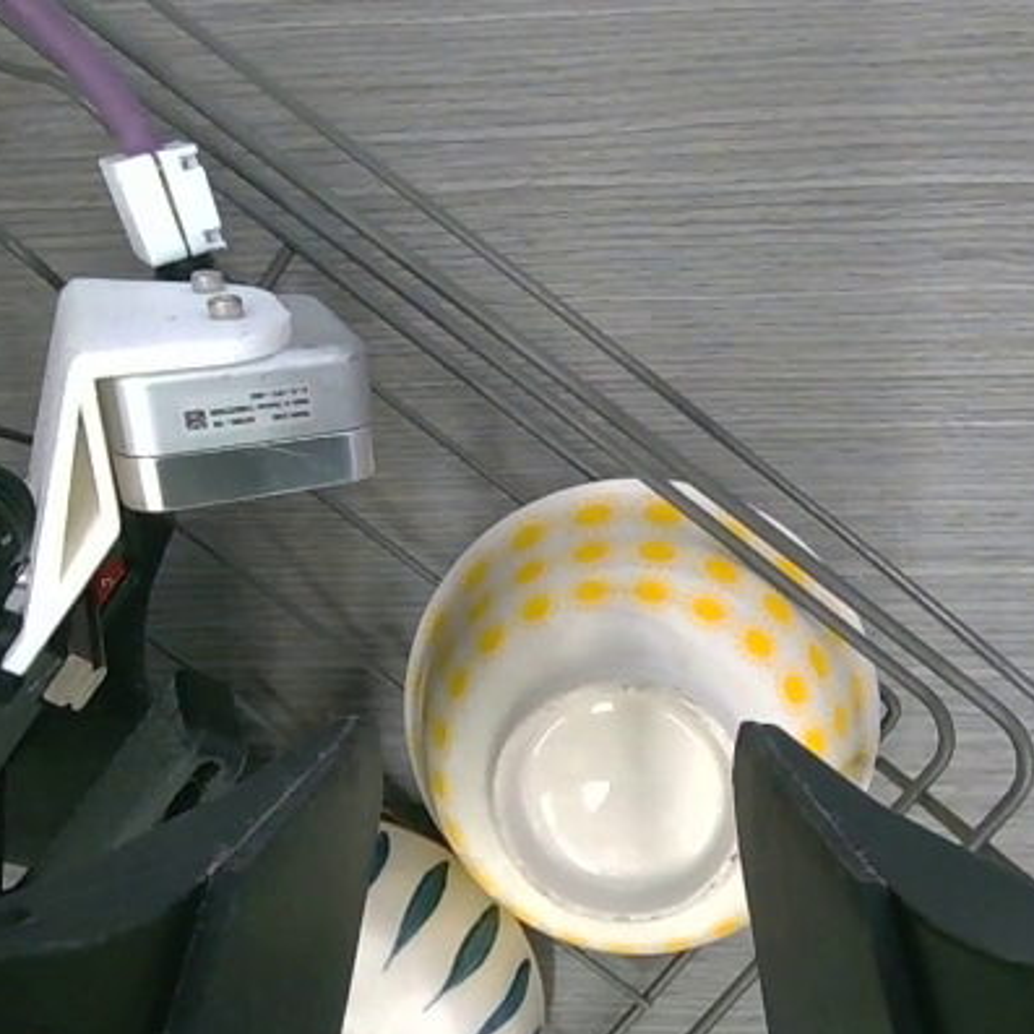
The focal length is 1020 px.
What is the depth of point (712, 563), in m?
0.209
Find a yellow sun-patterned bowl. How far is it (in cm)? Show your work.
Position in the image: (595, 649)
Opposite edges: (487, 892), (747, 566)
Size in the image = sqrt((747 - 487)**2 + (892 - 566)**2) = 417 px
Actual size ~ 9.2 cm
Distance = focal length * actual size / size in the image = 1020 * 9.2 / 417 = 22.5 cm
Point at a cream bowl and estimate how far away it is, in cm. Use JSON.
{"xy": [444, 1027], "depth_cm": 22.7}
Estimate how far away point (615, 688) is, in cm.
20.3
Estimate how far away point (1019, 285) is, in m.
0.272
